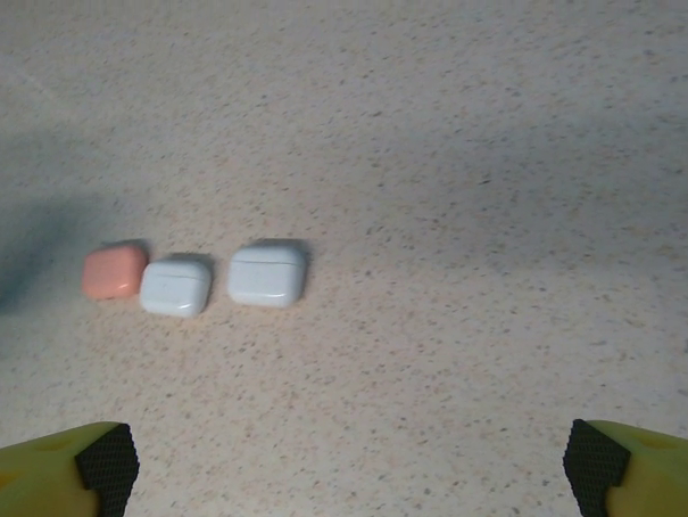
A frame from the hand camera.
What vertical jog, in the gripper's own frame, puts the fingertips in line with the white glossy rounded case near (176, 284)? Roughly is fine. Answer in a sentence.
Move the gripper 8 cm down.

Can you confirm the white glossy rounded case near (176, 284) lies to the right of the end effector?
No.

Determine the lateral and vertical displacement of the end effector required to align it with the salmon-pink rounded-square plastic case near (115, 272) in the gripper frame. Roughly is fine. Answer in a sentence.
You'd move 19 cm left and 9 cm down.

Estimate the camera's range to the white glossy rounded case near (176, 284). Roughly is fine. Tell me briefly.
Around 34 cm.

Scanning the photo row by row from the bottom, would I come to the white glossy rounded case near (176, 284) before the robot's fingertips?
No.

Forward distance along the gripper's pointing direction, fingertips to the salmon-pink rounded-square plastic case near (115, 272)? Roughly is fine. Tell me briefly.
About 26 cm.

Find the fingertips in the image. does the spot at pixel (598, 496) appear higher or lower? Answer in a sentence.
The spot at pixel (598, 496) is lower in the image.

